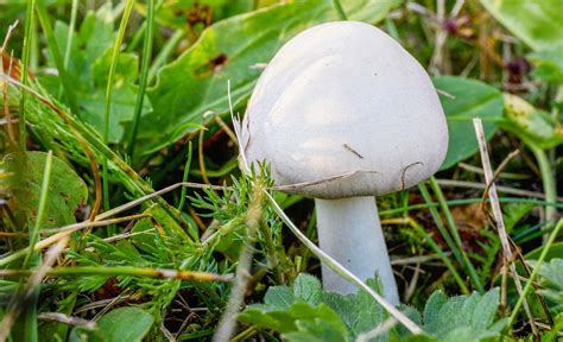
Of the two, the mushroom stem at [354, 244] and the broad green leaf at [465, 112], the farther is the broad green leaf.
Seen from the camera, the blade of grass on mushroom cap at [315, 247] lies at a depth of 27.6 cm.
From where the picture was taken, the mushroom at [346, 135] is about 27.6 cm away.
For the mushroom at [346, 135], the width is 5.2 cm.
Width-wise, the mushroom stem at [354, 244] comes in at 2.0 cm.
